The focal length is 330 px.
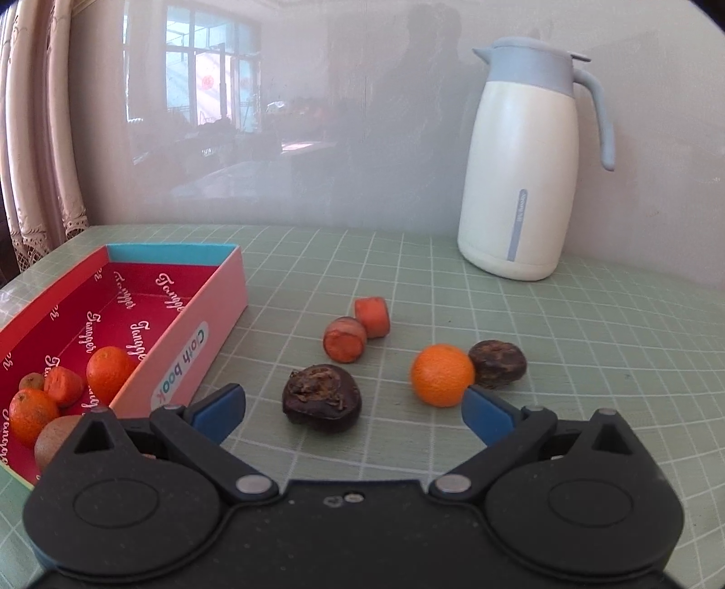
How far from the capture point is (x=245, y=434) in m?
0.183

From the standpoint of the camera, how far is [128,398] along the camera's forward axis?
0.132m

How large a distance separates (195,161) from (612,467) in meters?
0.595

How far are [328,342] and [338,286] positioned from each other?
110mm

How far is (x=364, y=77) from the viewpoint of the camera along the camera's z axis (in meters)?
0.371

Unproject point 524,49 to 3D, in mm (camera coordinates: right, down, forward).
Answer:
(167, -254, 225)

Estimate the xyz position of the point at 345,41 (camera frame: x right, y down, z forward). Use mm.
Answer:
(-13, -354, 346)

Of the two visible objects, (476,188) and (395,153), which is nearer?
(476,188)

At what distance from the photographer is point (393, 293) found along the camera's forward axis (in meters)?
0.317

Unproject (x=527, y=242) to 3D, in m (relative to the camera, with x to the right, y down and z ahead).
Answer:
(0.178, -0.068, 0.312)

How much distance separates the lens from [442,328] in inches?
10.75

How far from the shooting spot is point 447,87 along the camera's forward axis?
0.356 m

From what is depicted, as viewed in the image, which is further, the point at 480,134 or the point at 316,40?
the point at 316,40

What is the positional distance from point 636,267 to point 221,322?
57.3 cm

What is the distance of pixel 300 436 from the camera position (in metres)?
0.185

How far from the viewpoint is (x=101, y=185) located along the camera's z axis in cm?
52.2

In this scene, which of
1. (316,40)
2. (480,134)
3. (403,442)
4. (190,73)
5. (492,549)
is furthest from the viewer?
(190,73)

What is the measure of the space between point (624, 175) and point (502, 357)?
40.0 centimetres

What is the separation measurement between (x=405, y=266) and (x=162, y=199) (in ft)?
1.502

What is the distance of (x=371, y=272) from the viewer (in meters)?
0.351

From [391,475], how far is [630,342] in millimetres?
269

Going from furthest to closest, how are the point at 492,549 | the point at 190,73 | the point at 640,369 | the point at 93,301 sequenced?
1. the point at 190,73
2. the point at 93,301
3. the point at 640,369
4. the point at 492,549

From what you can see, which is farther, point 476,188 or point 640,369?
point 476,188
